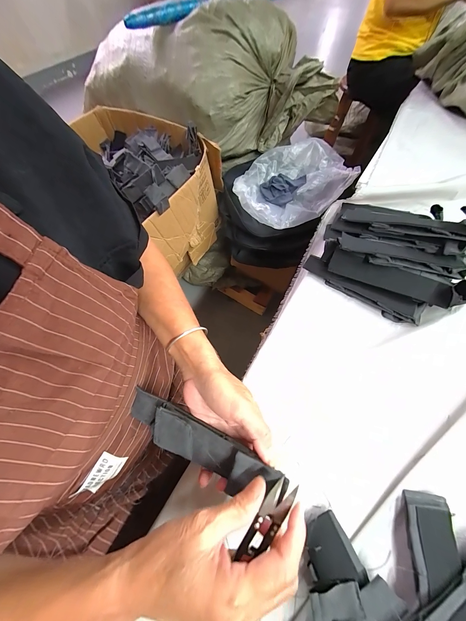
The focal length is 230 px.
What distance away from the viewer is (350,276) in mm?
385

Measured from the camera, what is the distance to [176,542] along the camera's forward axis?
0.555ft

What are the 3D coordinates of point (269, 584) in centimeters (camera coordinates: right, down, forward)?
(2.4, 18.0, 15.2)

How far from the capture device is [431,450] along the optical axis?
289 mm

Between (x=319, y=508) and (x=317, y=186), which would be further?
(x=317, y=186)

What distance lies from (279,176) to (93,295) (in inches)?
36.05

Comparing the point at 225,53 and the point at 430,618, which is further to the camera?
the point at 225,53

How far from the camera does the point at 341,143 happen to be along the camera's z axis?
61.83 inches

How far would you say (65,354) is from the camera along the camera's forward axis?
0.165 meters

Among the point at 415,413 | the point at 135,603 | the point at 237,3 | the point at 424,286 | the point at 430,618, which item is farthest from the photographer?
the point at 237,3

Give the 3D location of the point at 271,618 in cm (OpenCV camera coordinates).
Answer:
(3.9, 30.7, 23.0)

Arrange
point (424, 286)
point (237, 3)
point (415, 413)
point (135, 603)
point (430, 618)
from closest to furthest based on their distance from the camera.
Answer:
point (135, 603)
point (430, 618)
point (415, 413)
point (424, 286)
point (237, 3)

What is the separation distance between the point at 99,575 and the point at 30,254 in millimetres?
232

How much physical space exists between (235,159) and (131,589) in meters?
1.267

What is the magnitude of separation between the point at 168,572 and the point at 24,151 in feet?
0.953

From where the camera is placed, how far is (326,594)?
197 mm

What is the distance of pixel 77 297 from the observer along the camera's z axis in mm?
176

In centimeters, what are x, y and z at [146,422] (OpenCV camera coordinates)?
(-10.7, 13.8, 28.6)

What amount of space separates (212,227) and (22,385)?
0.904 meters

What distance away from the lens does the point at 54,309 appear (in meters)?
0.161

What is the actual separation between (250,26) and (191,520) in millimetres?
1283

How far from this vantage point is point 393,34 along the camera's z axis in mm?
838

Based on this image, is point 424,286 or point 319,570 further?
point 424,286
